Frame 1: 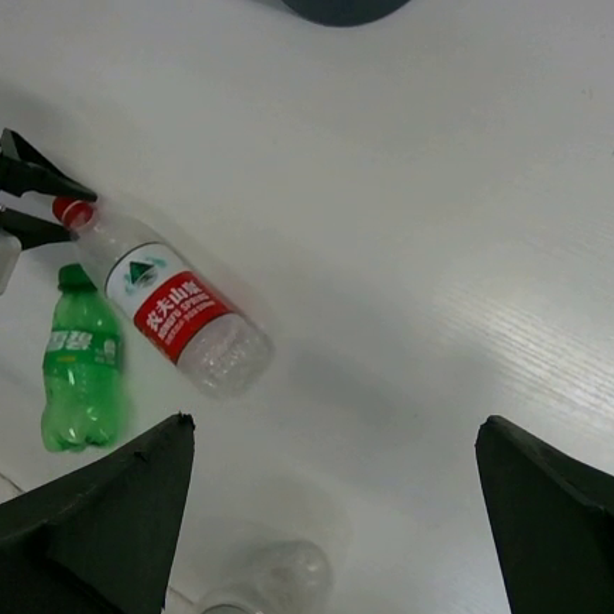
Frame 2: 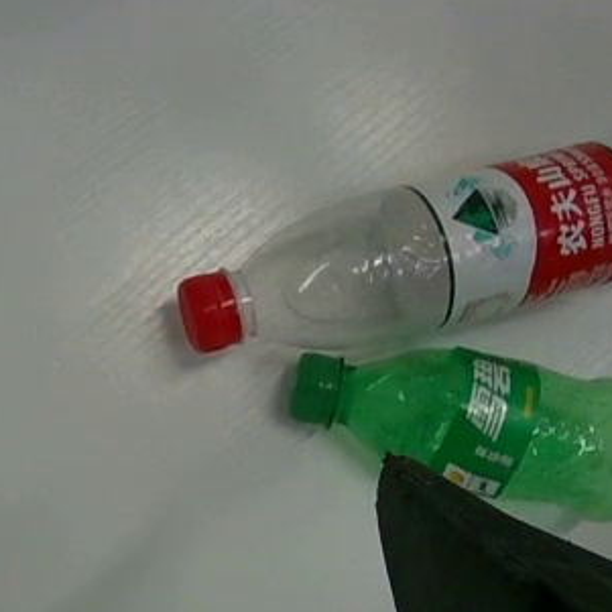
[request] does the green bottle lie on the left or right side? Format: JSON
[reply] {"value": "right"}
